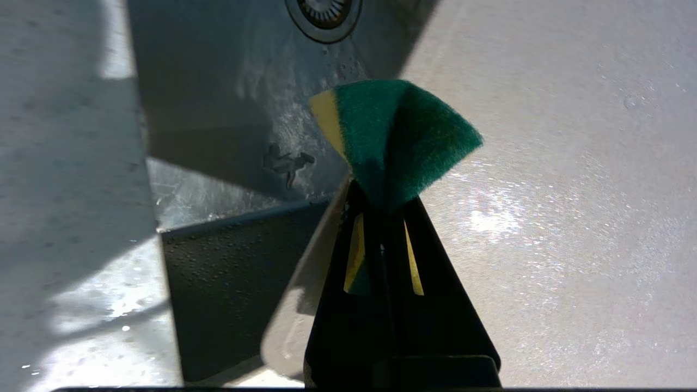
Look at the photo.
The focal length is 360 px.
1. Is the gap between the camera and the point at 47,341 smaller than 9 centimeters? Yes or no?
no
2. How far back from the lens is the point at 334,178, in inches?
19.8 inches
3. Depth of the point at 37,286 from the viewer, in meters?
0.138 meters
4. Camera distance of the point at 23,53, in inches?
4.7 inches
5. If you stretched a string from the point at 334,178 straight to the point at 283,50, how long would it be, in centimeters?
18.0 centimeters
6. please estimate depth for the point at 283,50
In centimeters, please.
41.1 centimeters
